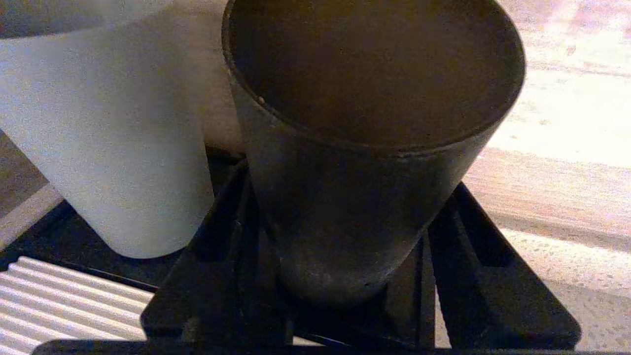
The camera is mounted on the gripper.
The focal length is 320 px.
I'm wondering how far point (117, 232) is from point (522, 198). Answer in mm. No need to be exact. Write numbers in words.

two hundred forty-one millimetres

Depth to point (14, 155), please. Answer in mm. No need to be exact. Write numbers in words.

two hundred ten millimetres

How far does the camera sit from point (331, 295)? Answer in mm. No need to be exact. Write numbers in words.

ninety-three millimetres

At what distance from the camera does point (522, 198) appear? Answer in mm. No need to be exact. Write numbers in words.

two hundred seventeen millimetres

